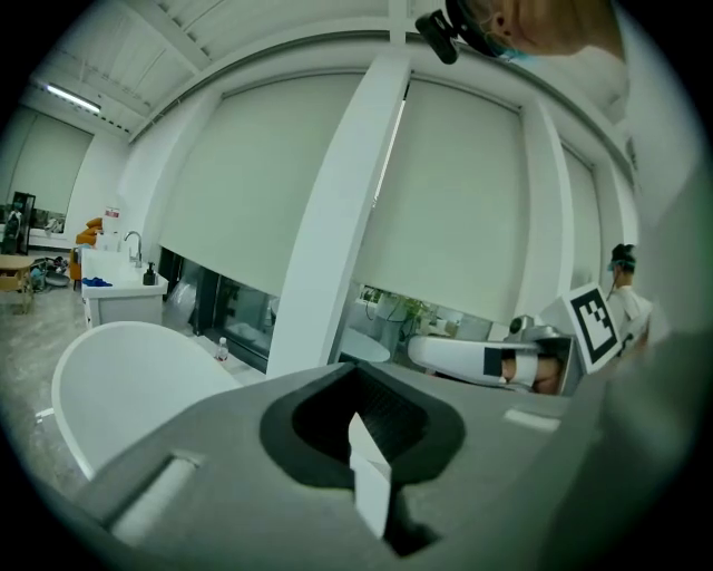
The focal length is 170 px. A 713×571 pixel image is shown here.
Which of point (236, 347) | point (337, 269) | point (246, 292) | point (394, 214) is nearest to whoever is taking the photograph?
point (337, 269)

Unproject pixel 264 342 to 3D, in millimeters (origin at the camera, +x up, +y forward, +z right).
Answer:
(-449, 1182, -728)

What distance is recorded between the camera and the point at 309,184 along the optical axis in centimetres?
73.5

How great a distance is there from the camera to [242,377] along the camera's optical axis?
822mm

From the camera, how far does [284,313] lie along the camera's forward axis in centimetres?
61.3

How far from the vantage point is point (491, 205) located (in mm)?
647

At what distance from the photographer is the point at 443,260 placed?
26.97 inches

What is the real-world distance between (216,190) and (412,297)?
1.344 m

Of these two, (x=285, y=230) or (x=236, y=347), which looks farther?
(x=236, y=347)

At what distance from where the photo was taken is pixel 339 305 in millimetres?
612

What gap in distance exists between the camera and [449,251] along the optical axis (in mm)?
681

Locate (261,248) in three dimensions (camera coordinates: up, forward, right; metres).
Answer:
(0.191, 0.774, -0.488)

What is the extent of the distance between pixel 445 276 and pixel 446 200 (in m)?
0.356

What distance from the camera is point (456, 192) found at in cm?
66.9

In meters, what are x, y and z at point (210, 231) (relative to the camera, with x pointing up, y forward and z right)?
(0.338, 0.819, -0.916)

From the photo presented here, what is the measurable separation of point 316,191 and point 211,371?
3.080 feet

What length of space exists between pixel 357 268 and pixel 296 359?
1.490 feet

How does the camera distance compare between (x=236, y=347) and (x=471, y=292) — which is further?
(x=236, y=347)

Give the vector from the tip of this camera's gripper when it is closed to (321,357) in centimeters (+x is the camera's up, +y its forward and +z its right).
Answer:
(-22.0, 49.4, -14.5)

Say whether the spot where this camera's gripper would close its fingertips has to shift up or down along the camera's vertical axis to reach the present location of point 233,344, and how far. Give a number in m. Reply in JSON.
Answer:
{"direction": "down", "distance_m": 0.370}

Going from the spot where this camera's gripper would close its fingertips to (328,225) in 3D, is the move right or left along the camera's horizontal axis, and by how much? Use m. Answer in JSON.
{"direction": "left", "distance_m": 0.115}

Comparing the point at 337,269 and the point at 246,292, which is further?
the point at 246,292

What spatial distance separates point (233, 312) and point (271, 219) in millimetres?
933

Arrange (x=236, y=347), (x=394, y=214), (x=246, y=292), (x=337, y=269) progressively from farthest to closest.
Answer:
(x=246, y=292), (x=236, y=347), (x=394, y=214), (x=337, y=269)

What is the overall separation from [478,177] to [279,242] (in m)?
1.048

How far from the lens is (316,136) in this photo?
734 millimetres

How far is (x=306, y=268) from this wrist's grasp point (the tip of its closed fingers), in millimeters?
541
